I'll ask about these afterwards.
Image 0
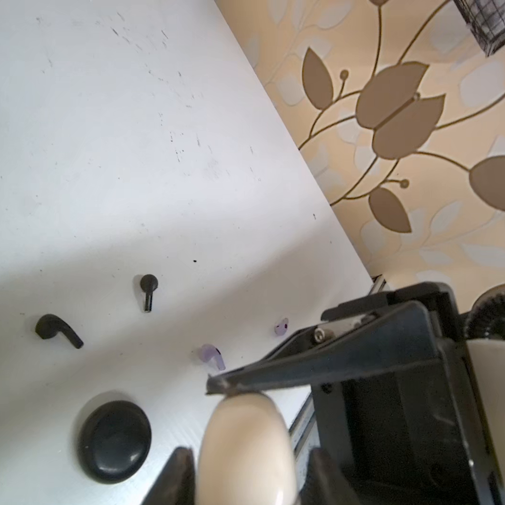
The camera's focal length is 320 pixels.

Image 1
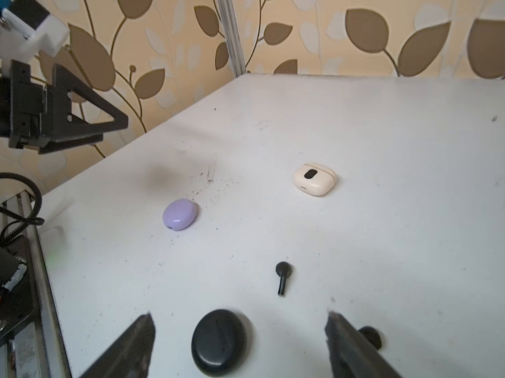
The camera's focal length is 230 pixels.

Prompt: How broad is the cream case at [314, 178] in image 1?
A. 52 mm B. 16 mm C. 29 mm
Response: A.

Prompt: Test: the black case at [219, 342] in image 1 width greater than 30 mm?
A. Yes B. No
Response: A.

